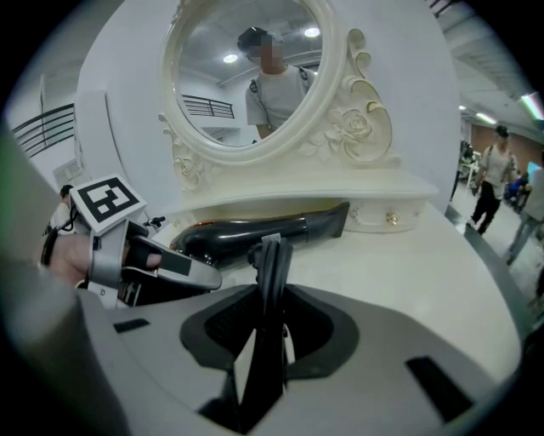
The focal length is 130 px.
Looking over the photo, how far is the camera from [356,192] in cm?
17.1

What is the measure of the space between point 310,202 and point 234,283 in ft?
0.652

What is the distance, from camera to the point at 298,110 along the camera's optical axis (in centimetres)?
21.6

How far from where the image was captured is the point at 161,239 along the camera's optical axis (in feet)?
1.295

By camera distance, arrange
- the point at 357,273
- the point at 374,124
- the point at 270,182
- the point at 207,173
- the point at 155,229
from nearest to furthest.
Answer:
1. the point at 357,273
2. the point at 374,124
3. the point at 270,182
4. the point at 207,173
5. the point at 155,229

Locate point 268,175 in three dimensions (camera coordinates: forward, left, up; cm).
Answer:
(32.3, 1.3, 11.2)

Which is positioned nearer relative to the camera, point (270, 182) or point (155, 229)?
point (270, 182)

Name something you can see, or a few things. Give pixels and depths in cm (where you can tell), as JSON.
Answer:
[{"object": "small drawer knob", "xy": [390, 219], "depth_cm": 16.9}, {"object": "folded black cord", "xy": [268, 299]}, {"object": "dryer", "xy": [256, 232], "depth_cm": 16.7}]

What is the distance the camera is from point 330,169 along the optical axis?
0.894 ft

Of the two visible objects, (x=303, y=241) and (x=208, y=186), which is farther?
(x=208, y=186)

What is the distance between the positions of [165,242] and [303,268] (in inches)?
18.22

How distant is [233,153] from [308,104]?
0.692ft

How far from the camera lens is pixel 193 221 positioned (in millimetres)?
354

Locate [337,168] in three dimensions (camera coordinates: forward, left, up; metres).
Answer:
(0.264, -0.148, 0.116)

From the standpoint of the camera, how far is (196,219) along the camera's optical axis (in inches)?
14.00

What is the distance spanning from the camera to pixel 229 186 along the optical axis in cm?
37.6

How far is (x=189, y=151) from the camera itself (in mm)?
340

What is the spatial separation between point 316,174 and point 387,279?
249 millimetres
